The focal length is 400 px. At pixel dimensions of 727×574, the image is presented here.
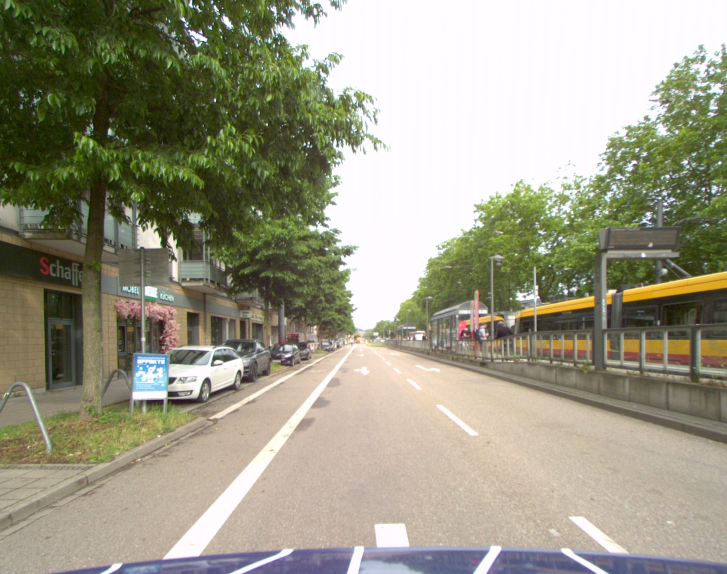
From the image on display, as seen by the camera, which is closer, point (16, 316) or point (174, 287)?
point (16, 316)

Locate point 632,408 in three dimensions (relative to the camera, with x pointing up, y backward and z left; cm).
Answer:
(-237, -762, -521)

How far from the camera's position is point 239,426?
25.9ft

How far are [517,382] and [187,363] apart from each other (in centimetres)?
1027

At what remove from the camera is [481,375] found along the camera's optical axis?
51.5 feet

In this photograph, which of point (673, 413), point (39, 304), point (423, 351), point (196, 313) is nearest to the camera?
point (673, 413)

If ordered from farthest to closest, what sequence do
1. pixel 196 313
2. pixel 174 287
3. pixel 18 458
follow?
pixel 196 313 > pixel 174 287 > pixel 18 458

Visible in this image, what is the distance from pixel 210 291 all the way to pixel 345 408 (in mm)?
14536

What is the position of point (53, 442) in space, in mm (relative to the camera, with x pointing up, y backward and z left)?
(-2375, -5855, 4757)

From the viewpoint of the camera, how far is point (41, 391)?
1096 cm

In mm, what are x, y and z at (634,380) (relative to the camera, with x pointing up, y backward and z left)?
(-1855, -7794, -5320)

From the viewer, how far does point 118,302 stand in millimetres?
14828

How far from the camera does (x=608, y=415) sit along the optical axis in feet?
24.7

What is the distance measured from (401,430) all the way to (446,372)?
1141cm

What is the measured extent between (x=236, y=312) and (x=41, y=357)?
17.8 metres

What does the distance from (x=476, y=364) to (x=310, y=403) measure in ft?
33.2

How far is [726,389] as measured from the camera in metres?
5.80

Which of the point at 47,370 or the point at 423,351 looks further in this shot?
the point at 423,351

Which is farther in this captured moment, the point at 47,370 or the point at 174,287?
the point at 174,287

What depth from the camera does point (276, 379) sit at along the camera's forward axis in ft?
58.3

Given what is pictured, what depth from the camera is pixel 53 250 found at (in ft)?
38.2

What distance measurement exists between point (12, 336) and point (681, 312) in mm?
23486

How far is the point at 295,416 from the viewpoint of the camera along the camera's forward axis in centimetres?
887
